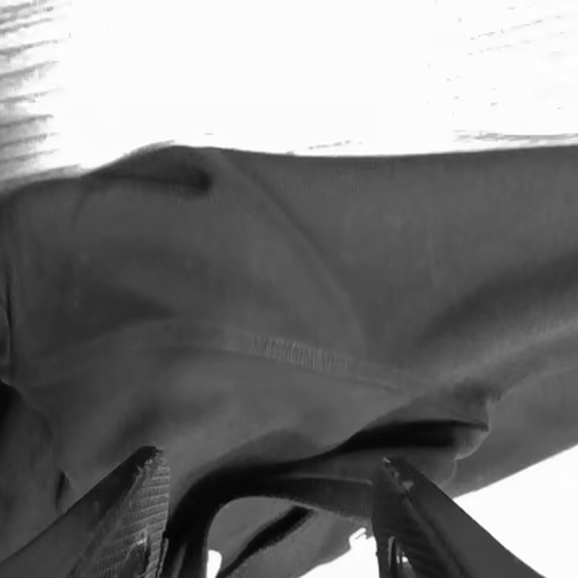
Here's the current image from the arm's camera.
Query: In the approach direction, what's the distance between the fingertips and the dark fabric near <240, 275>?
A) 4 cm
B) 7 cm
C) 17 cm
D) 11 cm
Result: D
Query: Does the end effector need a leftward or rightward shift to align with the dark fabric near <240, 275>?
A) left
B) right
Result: A
